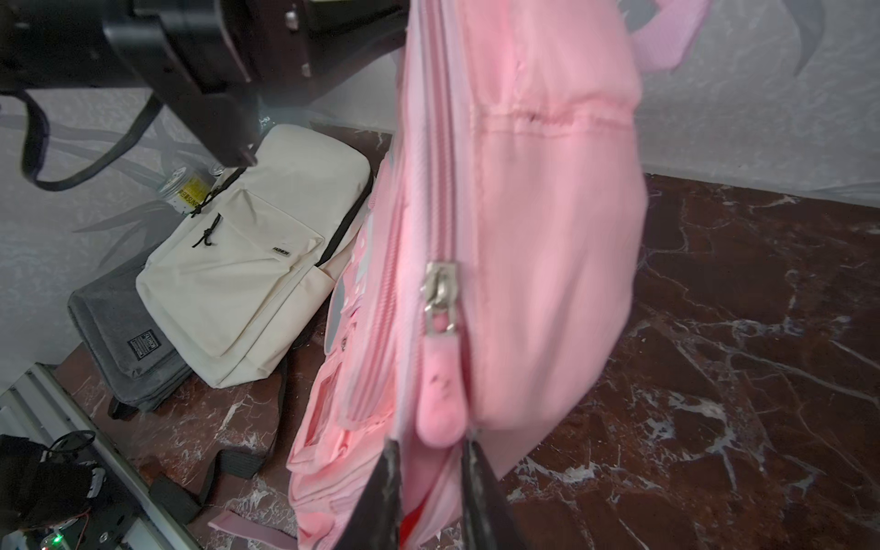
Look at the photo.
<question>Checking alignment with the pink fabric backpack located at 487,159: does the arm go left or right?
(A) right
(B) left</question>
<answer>A</answer>
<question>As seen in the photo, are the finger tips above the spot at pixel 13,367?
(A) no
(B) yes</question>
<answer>A</answer>
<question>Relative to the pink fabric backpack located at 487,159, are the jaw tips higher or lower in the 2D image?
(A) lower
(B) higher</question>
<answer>A</answer>
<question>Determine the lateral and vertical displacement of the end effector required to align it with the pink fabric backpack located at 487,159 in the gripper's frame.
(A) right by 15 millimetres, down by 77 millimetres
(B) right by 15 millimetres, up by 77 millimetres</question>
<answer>B</answer>
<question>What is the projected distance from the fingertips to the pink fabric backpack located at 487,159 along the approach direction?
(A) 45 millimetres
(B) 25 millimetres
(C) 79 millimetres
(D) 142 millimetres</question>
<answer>B</answer>
